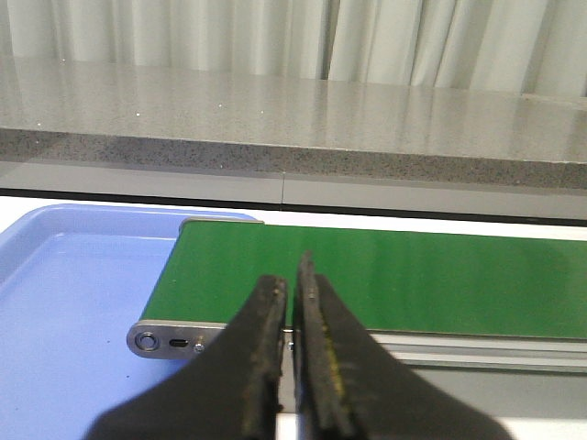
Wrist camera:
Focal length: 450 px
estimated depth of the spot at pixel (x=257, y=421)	2.5 in
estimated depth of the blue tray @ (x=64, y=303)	16.2 in
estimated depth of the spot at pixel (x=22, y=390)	12.7 in
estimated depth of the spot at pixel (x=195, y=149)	23.3 in
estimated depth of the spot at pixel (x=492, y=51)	45.0 in
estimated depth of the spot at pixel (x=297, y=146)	23.5 in
